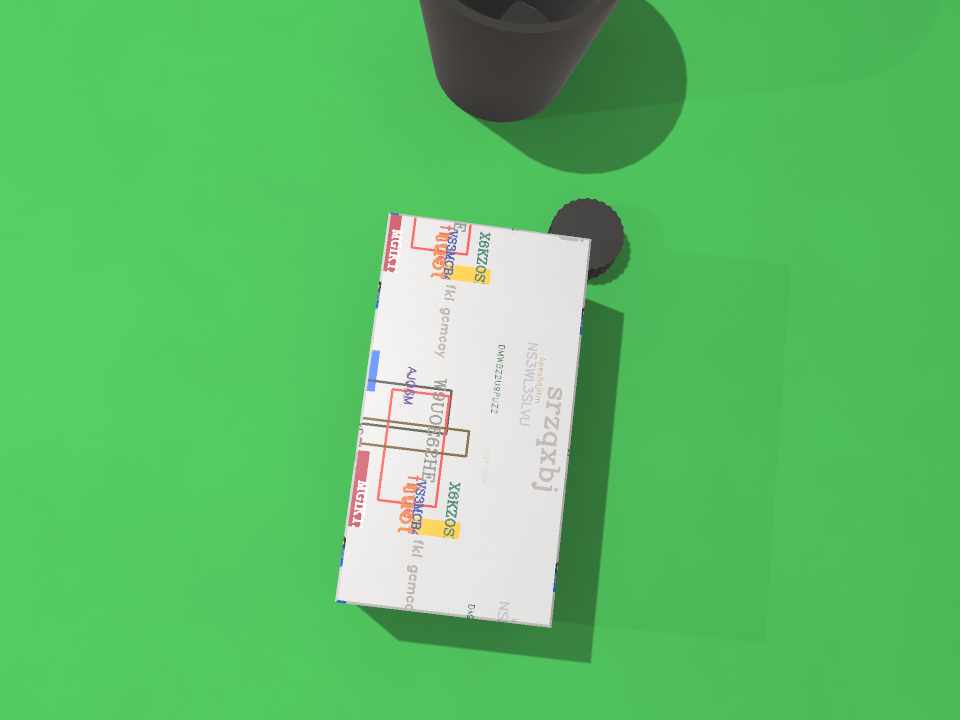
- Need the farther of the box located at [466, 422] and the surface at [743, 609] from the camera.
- The surface at [743, 609]
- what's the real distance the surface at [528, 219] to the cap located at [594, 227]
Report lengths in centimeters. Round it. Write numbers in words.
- Three centimetres
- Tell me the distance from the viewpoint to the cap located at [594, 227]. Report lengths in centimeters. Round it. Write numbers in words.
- Forty-three centimetres
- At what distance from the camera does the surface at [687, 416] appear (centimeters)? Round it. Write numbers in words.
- Forty-four centimetres
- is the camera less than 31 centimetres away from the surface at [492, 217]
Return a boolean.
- False
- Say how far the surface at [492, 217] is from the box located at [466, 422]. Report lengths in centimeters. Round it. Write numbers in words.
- Eleven centimetres
